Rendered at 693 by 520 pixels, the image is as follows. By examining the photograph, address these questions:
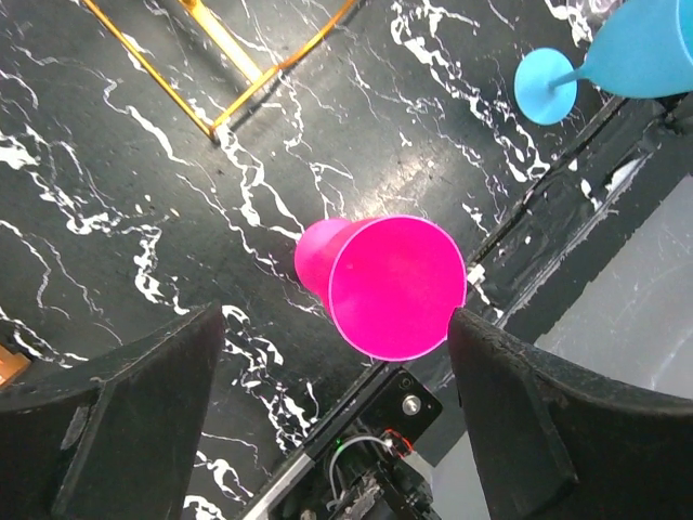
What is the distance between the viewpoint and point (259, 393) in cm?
39.5

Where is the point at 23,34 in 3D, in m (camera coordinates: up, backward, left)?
(0.173, -0.318, 0.239)

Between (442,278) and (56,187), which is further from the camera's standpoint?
(56,187)

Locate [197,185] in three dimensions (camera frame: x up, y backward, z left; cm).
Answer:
(6.6, -36.0, 12.0)

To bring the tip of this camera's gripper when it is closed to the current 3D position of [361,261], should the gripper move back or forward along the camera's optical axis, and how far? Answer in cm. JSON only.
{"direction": "forward", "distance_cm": 22.5}

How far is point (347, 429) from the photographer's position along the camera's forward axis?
41.7cm

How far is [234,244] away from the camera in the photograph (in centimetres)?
37.4

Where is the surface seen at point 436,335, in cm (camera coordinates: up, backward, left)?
(-4.3, -25.3, -5.9)

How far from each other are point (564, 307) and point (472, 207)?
0.530 ft

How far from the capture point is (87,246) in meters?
0.34

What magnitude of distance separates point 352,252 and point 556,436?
306 mm

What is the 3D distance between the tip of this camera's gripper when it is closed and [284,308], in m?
0.25

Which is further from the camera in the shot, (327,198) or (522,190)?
(522,190)

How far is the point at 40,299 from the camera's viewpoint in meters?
0.34

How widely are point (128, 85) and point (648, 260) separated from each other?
0.57m

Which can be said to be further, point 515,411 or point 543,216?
point 543,216

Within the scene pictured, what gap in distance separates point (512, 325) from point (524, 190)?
0.14m

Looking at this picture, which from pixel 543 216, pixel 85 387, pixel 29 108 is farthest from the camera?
pixel 543 216

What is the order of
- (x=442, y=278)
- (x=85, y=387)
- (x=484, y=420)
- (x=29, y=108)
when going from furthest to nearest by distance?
(x=29, y=108)
(x=442, y=278)
(x=484, y=420)
(x=85, y=387)

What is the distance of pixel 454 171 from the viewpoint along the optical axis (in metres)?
0.42

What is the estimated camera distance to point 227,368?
0.39 metres

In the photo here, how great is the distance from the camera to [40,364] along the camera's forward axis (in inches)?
13.64

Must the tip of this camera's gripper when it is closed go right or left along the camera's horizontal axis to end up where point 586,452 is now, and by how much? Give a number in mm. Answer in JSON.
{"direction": "right", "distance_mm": 41}

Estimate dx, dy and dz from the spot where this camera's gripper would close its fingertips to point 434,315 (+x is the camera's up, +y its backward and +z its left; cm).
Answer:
(-1.4, -11.7, -6.2)

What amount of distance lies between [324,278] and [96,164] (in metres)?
0.23

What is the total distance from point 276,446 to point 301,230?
0.21 m

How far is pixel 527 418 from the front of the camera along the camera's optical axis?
0.09 metres
